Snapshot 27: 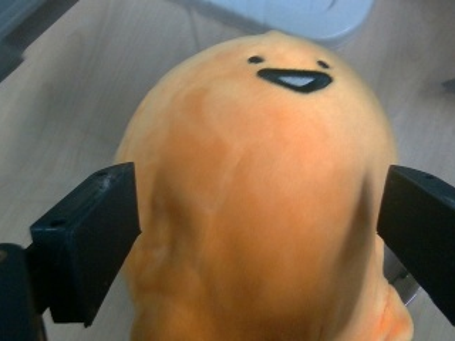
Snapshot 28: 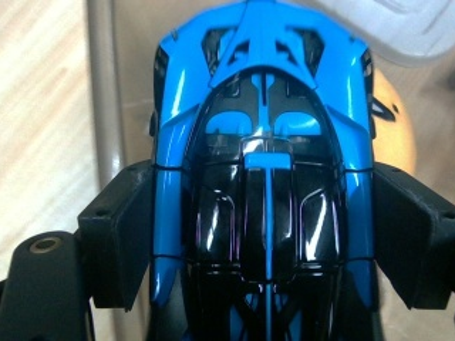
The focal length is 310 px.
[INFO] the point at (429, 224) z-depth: 2.7 inches.
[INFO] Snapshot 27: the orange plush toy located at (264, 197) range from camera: 3.7 inches.
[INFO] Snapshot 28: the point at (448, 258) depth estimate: 2.7 inches.
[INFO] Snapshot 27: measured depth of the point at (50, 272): 2.6 inches.
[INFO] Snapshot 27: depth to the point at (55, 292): 2.6 inches.
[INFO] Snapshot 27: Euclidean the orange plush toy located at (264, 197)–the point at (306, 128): 1.1 inches.
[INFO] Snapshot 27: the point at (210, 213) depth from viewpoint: 3.8 inches.
